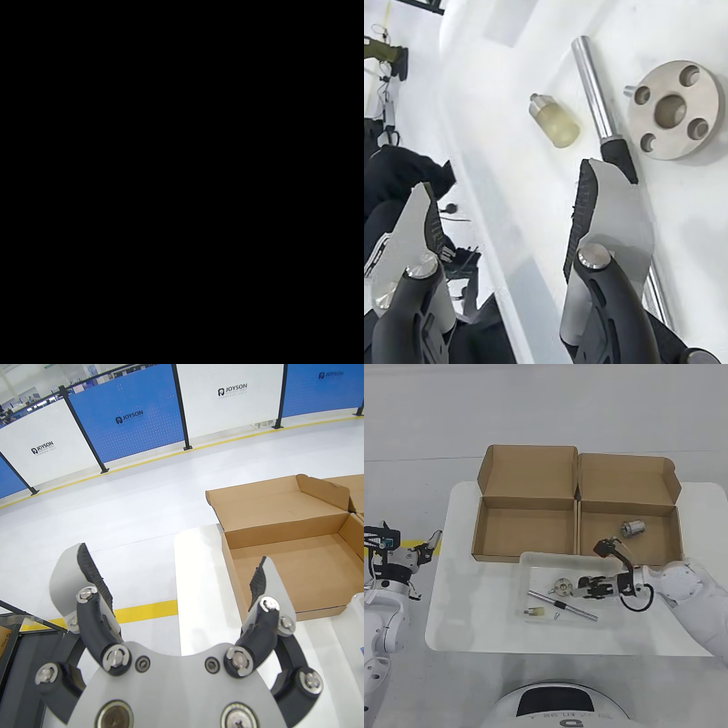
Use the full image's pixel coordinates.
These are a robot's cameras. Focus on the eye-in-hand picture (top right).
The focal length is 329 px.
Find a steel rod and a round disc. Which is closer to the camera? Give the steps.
Steel rod: at (594, 88), depth ~ 25.1 cm
Round disc: at (676, 108), depth ~ 19.5 cm
Compare the depths: 19.5 < 25.1
Closer to the camera: round disc
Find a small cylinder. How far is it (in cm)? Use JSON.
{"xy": [555, 121], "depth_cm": 27.4}
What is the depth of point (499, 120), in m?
0.357
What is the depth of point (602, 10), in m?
0.250
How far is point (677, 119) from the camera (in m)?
0.196
